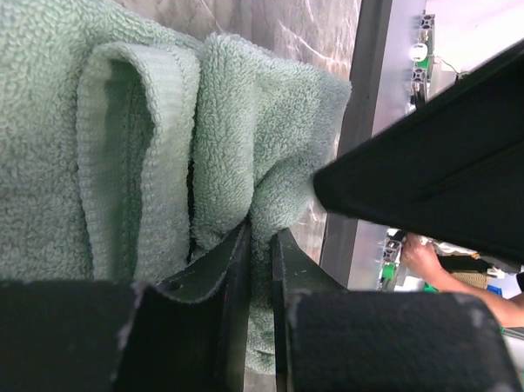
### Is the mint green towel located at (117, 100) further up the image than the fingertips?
yes

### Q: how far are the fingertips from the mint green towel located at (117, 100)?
80 mm

